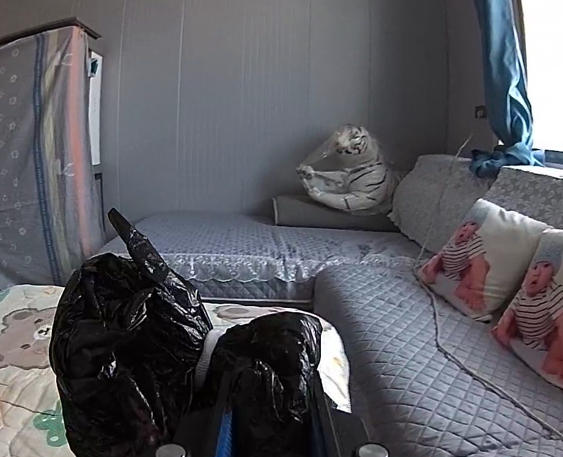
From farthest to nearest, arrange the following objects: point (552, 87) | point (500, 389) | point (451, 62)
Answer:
point (451, 62)
point (552, 87)
point (500, 389)

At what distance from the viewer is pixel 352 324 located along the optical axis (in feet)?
3.029

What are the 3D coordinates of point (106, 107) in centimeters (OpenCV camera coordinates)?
(-111.4, -82.2, 216.4)

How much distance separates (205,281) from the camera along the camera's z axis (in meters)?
1.400

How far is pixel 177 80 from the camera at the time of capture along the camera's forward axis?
2.183 meters

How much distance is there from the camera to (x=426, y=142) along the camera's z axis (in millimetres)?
2381

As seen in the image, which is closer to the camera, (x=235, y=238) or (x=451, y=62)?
(x=235, y=238)

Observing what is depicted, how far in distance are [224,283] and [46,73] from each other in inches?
58.93

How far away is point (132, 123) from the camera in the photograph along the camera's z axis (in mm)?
2205

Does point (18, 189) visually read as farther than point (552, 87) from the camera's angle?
Yes

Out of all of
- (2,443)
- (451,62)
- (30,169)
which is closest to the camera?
(2,443)

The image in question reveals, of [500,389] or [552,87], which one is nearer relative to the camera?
[500,389]

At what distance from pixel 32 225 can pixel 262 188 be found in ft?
4.600

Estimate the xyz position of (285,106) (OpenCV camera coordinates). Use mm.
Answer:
(25, -769, 2277)

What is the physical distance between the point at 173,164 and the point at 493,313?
1.960 meters

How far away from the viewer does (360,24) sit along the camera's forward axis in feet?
7.215

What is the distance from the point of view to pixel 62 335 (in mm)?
112

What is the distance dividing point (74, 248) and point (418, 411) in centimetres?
185.0

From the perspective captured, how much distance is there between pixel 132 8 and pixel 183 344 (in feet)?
8.633

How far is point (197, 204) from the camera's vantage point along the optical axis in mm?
2346

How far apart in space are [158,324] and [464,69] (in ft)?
8.394

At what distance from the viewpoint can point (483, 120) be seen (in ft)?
6.288

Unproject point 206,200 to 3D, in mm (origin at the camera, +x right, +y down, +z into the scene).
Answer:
(-472, -182, 2348)
